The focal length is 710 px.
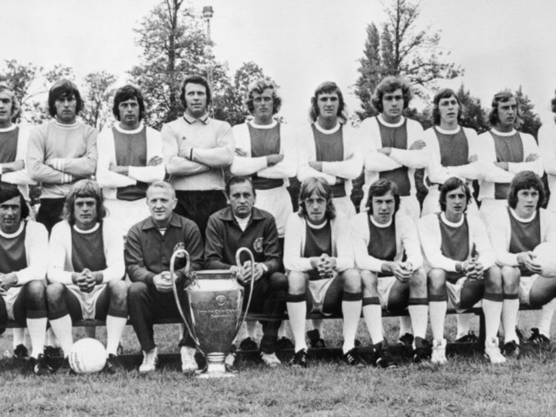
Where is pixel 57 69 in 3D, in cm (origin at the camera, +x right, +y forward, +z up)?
(-948, 3032, 597)

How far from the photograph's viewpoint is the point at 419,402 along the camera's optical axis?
408cm

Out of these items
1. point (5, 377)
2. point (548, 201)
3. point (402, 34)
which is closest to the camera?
point (5, 377)

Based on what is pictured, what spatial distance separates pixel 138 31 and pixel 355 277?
22.0m

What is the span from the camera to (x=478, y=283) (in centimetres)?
549

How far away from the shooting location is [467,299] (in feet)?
18.2

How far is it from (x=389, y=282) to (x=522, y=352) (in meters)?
1.19

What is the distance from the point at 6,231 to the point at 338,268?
8.18 feet

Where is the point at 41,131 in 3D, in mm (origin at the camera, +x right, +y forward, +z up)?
(-1909, 5687, 622)

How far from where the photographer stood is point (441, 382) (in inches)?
180

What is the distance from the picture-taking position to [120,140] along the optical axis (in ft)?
18.8

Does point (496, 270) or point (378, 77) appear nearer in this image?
point (496, 270)

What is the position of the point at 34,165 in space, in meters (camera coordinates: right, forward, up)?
(-1.90, 5.49, 0.33)

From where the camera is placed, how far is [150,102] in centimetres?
2395

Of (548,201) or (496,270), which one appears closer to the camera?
(496,270)

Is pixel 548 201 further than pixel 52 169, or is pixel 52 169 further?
pixel 548 201

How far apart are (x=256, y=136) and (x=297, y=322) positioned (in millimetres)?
1693

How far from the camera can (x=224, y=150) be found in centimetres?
573

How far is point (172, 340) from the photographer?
6703 millimetres

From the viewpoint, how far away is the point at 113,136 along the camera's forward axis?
5.75 meters

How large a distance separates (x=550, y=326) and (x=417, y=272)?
2847 mm

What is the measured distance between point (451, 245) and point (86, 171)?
2942 millimetres

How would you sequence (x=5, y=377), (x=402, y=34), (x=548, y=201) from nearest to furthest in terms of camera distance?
(x=5, y=377)
(x=548, y=201)
(x=402, y=34)
